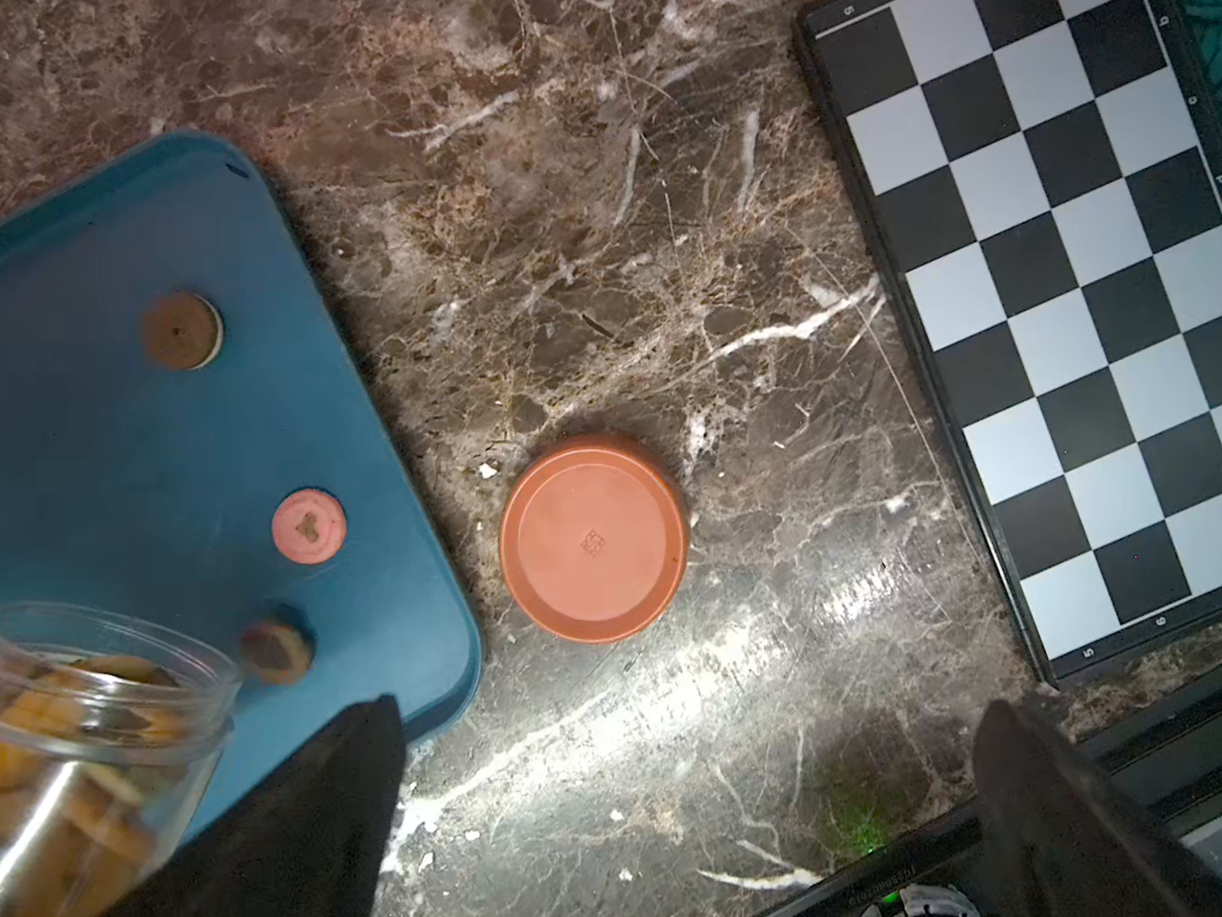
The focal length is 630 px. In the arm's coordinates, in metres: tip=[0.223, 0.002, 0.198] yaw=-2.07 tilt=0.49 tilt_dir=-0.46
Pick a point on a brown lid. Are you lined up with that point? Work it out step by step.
Brown lid: pixel (592, 546)
Going straight down, the gripper lands at: (695, 511)
Gap right in the image: about -0.044 m
Gap up in the image: about -0.011 m
Image right, in the arm's axes = (cos(yaw), sin(yaw)) = (cos(-2.07), sin(-2.07)) = (-0.479, -0.878)
Image up, in the arm's axes = (-sin(yaw), cos(yaw)) = (0.878, -0.479)
Move = gap right * image right + gap up * image up = -0.044 * (-0.479, -0.878) + (-0.011) * (0.878, -0.479) = (0.011, 0.044) m
Target = tip + move = (0.223, 0.002) + (0.011, 0.044) = (0.234, 0.046) m
Distance to move = sqrt(0.011^2 + 0.044^2) = 0.045 m
Lined up (within 0.02 m)? 0.045 >= 0.02, so no
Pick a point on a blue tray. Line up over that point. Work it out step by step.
Blue tray: pixel (42, 434)
Going straight down, the gripper lands at: (695, 511)
Gap right in the image: about -0.291 m
Gap up in the image: about 0.029 m
Image right, in the arm's axes = (cos(yaw), sin(yaw)) = (cos(-2.07), sin(-2.07)) = (-0.479, -0.878)
Image up, in the arm's axes = (-sin(yaw), cos(yaw)) = (0.878, -0.479)
Move = gap right * image right + gap up * image up = -0.291 * (-0.479, -0.878) + 0.029 * (0.878, -0.479) = (0.165, 0.242) m
Target = tip + move = (0.223, 0.002) + (0.165, 0.242) = (0.388, 0.244) m
Distance to move = sqrt(0.165^2 + 0.242^2) = 0.293 m
Lined up to begin with (within 0.02 m)? 0.293 >= 0.02, so no
